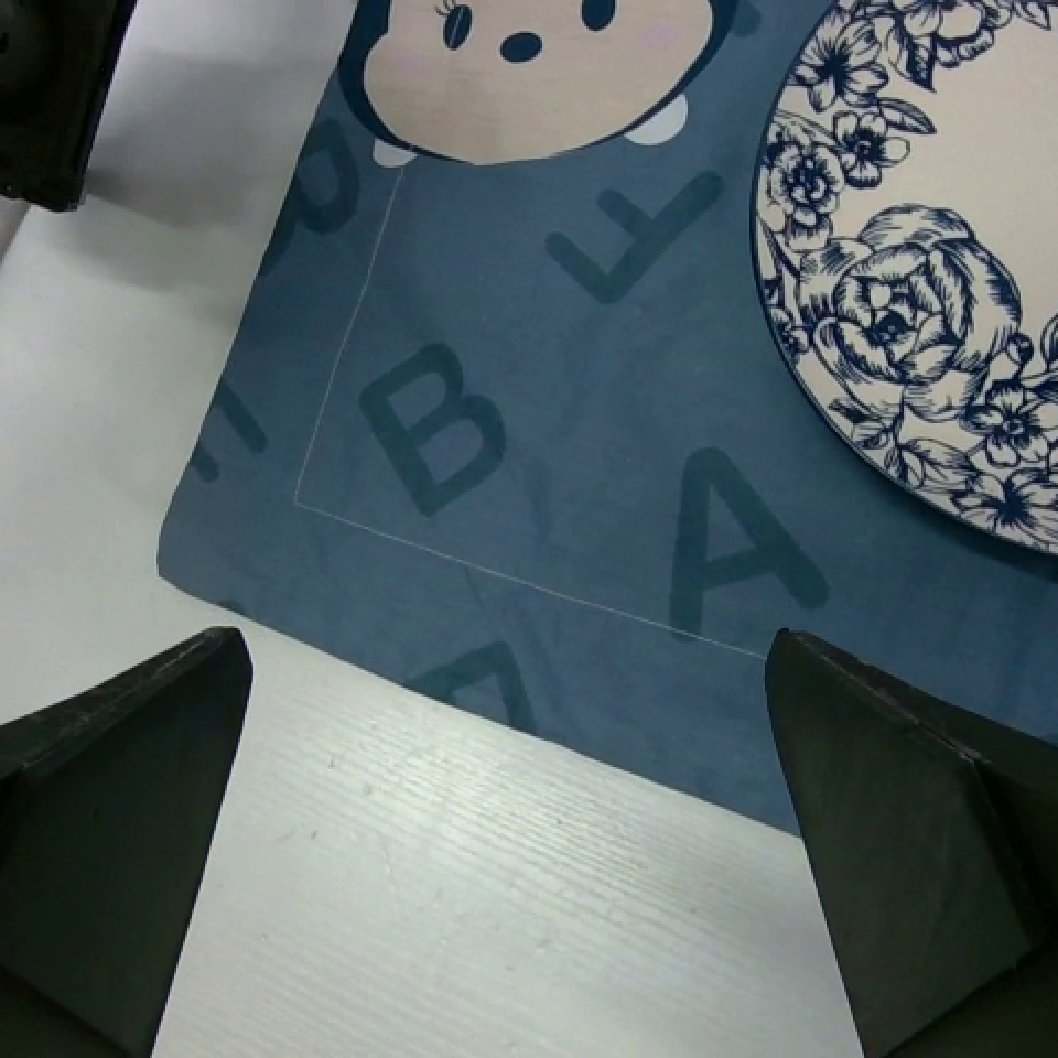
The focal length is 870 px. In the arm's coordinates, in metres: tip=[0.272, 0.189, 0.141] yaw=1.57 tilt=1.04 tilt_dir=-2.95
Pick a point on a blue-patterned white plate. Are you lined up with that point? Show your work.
Blue-patterned white plate: pixel (986, 188)
Going straight down, the gripper lands at: (645, 652)
Error right in the picture ~ 0.108 m
Error up in the picture ~ 0.137 m
Picture right, in the arm's axes = (cos(yaw), sin(yaw)) = (cos(1.57), sin(1.57)) = (0.001, 1.000)
Picture up, in the arm's axes = (-sin(yaw), cos(yaw)) = (-1.000, 0.001)
Move = error right * picture right + error up * picture up = 0.108 * (0.001, 1.000) + 0.137 * (-1.000, 0.001) = (-0.137, 0.108) m
New position = tip + move = (0.272, 0.189) + (-0.137, 0.108) = (0.135, 0.297) m
Length of the move = sqrt((-0.137)**2 + 0.108**2) = 0.174 m
Lined up (within 0.02 m)? 0.174 >= 0.02, so no
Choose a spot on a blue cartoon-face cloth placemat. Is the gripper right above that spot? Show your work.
Blue cartoon-face cloth placemat: pixel (516, 461)
Going straight down, the gripper lands at: (645, 652)
Error right in the picture ~ -0.043 m
Error up in the picture ~ 0.065 m
Picture right, in the arm's axes = (cos(yaw), sin(yaw)) = (cos(1.57), sin(1.57)) = (0.001, 1.000)
Picture up, in the arm's axes = (-sin(yaw), cos(yaw)) = (-1.000, 0.001)
Move = error right * picture right + error up * picture up = -0.043 * (0.001, 1.000) + 0.065 * (-1.000, 0.001) = (-0.065, -0.043) m
New position = tip + move = (0.272, 0.189) + (-0.065, -0.043) = (0.207, 0.146) m
Length of the move = sqrt((-0.065)**2 + (-0.043)**2) = 0.078 m
Lined up (within 0.02 m)? 0.078 >= 0.02, so no
